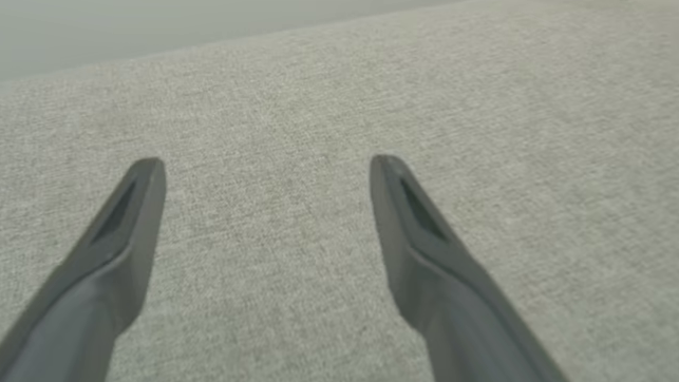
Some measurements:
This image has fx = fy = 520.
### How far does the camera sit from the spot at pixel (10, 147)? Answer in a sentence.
Seen from the camera, the spot at pixel (10, 147) lies at a depth of 17.6 centimeters.

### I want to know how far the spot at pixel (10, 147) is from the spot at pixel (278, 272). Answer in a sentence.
The segment joining the spot at pixel (10, 147) and the spot at pixel (278, 272) has a length of 11.8 centimeters.

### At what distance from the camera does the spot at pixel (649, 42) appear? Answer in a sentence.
From the lens, the spot at pixel (649, 42) is about 26.7 centimeters away.

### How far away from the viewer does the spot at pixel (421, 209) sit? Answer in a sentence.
The distance from the camera to the spot at pixel (421, 209) comes out to 9.5 centimeters.

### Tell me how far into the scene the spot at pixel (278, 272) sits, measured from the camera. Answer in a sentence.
The depth of the spot at pixel (278, 272) is 14.1 centimeters.

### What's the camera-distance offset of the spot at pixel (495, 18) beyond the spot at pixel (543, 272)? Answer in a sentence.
The spot at pixel (495, 18) is farther from the camera than the spot at pixel (543, 272) by 14.5 centimeters.

